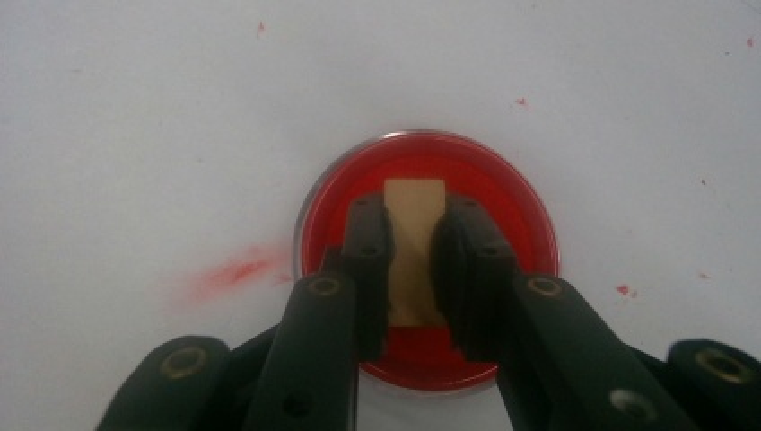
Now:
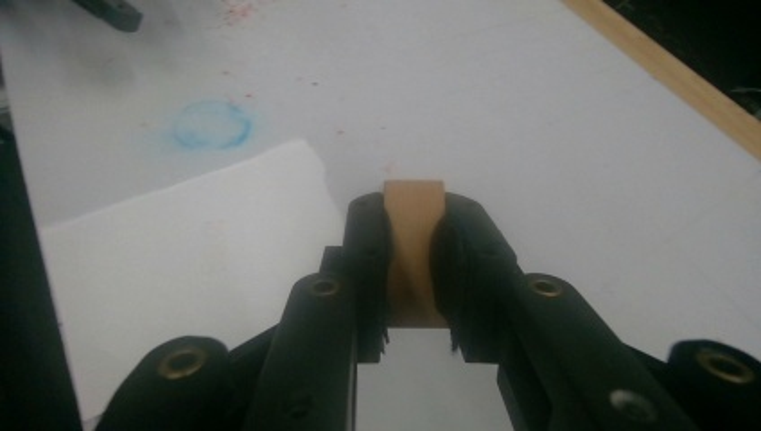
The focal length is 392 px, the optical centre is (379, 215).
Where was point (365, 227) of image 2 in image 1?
on the gripper
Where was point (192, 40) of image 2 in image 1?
out of view
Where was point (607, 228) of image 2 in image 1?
out of view
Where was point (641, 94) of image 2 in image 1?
out of view
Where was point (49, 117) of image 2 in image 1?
out of view
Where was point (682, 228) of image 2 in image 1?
out of view
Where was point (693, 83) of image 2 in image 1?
out of view
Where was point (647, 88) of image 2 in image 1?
out of view
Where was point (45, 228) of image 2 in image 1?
out of view
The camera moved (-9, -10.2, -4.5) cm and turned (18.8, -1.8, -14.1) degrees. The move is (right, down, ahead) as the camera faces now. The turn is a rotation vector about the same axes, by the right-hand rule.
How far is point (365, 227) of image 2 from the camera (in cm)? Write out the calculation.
In image 1: it moves with the camera, so can't triangulate
Depth ≈ 8.9 cm
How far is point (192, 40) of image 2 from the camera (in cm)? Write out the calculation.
In image 1: out of view, so can't triangulate
Depth ≈ 29.9 cm
